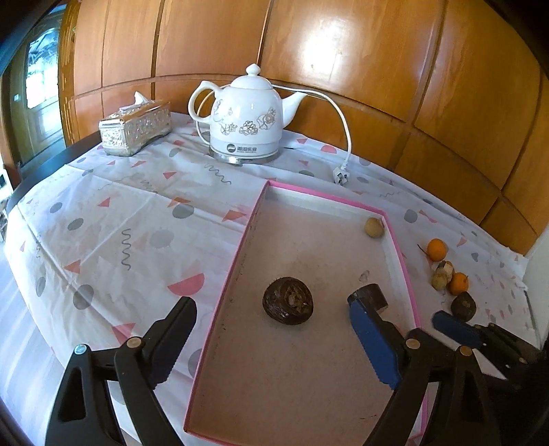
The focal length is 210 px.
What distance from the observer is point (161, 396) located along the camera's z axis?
0.364 feet

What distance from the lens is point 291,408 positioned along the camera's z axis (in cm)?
12.2

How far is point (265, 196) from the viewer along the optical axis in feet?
0.94

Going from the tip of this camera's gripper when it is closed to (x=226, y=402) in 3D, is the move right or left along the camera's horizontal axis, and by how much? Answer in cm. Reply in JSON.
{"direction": "left", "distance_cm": 3.4}

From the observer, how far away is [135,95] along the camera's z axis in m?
0.35

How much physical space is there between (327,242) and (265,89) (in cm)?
29.3

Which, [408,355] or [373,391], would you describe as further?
[373,391]

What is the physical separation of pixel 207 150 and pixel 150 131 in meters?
0.17

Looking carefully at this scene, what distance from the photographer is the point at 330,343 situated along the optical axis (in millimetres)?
166

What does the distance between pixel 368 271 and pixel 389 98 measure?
403 millimetres

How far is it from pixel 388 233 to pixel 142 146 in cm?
52.9

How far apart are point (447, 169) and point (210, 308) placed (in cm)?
59.8

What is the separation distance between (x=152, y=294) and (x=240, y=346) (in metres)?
0.10

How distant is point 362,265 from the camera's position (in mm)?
240

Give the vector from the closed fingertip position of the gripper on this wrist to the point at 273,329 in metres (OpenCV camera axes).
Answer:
(0.001, 0.043, 0.039)

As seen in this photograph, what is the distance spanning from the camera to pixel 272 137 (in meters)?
0.36

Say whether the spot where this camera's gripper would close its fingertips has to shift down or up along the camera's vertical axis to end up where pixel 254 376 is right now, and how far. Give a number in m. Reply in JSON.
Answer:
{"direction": "down", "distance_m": 0.072}

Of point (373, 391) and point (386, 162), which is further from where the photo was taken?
point (386, 162)

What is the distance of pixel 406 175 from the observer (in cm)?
44.3

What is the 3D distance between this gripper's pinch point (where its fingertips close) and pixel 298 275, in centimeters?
8.9

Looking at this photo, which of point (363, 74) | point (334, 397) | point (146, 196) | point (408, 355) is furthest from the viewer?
point (363, 74)

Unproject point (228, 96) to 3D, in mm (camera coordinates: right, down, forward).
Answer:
(-78, -255, 309)

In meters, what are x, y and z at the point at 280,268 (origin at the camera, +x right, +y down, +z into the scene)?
(0.008, 0.031, 0.218)

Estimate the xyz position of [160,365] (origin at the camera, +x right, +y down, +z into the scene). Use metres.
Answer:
(-0.043, 0.049, 0.062)

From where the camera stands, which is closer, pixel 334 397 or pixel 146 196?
pixel 334 397

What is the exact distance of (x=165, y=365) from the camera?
66mm

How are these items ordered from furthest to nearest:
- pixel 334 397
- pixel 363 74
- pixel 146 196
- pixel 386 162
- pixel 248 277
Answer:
1. pixel 386 162
2. pixel 363 74
3. pixel 146 196
4. pixel 248 277
5. pixel 334 397
